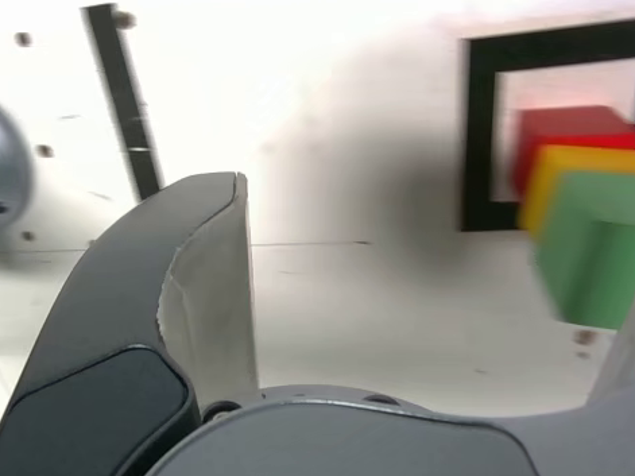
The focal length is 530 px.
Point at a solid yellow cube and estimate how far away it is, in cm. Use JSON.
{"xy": [556, 159], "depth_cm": 21.4}
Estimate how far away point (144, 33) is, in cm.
27.8
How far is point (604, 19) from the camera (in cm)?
23.4
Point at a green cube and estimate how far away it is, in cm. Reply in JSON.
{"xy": [610, 233], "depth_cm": 17.3}
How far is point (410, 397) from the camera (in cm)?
36.7
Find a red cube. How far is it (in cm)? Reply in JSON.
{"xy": [593, 126], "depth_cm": 23.2}
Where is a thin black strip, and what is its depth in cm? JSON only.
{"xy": [115, 70], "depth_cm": 29.2}
